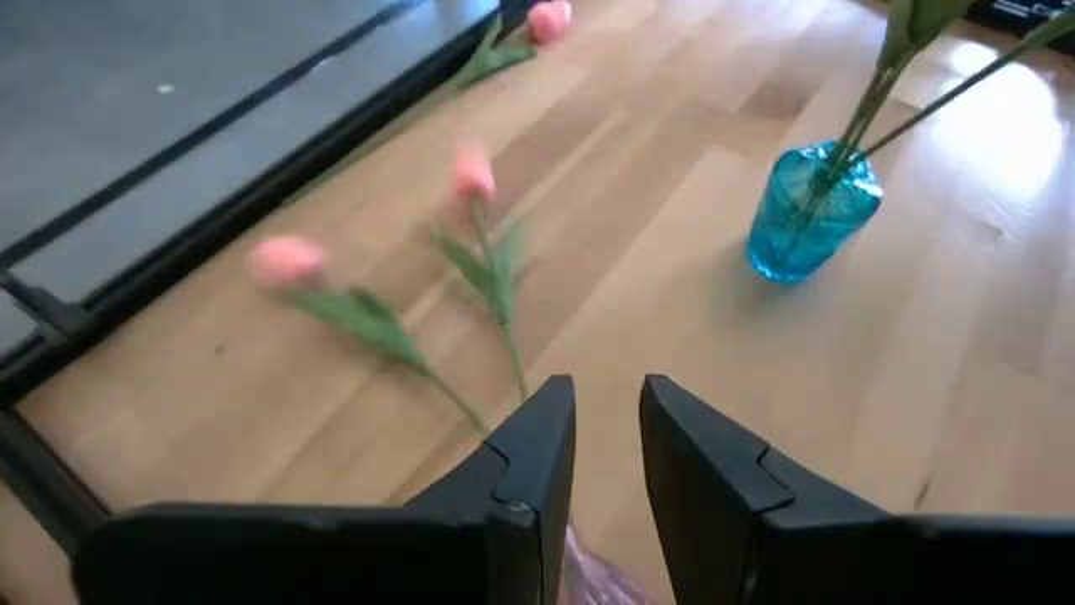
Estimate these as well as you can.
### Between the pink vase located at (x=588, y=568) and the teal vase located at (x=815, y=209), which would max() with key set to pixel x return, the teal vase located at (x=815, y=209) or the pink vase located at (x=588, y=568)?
the teal vase

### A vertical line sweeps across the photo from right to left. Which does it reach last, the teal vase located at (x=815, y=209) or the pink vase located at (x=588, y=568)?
the pink vase

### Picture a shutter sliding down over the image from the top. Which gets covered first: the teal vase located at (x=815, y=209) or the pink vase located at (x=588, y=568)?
the teal vase

